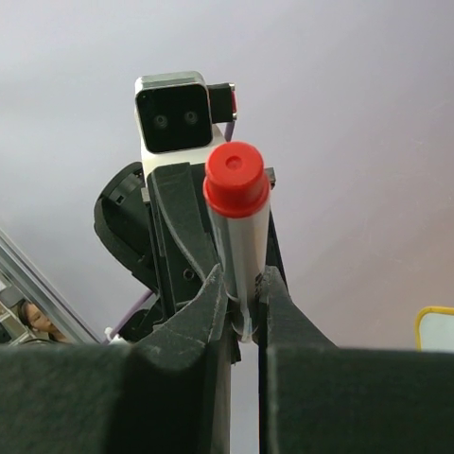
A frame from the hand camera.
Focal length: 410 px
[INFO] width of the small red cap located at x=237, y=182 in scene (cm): 1.1
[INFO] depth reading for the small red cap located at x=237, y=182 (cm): 6.7
